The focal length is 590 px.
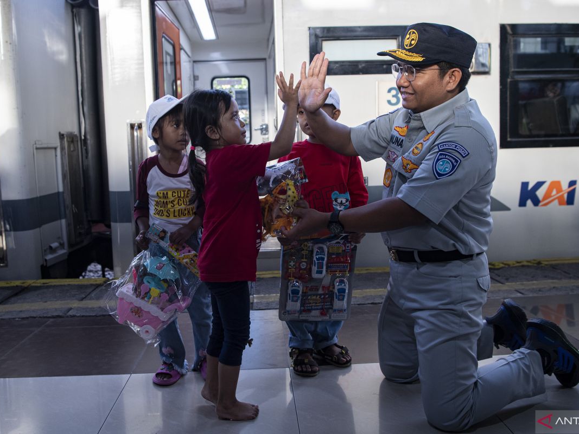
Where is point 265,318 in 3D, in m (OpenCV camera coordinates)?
(-0.17, 0.73, 4.22)

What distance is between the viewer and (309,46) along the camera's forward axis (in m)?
4.93

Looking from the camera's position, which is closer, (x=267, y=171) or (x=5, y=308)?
(x=267, y=171)

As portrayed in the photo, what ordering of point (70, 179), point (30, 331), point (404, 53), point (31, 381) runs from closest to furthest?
point (404, 53) → point (31, 381) → point (30, 331) → point (70, 179)

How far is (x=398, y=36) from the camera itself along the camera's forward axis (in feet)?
16.2

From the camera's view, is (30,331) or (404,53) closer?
(404,53)

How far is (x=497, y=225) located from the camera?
209 inches

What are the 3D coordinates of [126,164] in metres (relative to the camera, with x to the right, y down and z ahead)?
(-1.43, -0.46, 5.17)

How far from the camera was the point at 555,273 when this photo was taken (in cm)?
507

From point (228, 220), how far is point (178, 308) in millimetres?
613

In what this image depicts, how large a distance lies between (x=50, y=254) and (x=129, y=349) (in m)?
2.31

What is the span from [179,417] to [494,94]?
3891 mm

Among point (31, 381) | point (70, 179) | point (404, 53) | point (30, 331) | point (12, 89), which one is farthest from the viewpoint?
point (70, 179)

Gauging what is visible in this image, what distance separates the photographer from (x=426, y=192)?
2543 mm

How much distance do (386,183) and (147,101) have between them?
9.29ft

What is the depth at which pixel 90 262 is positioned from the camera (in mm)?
6755

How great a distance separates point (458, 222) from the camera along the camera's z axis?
2668 millimetres

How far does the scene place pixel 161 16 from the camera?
550cm

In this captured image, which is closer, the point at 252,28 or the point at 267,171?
the point at 267,171

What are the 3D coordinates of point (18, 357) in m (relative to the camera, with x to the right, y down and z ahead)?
(-1.67, 0.86, 3.65)

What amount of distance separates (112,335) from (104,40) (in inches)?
103

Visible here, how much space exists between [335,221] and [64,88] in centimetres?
454

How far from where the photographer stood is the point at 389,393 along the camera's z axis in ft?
9.89
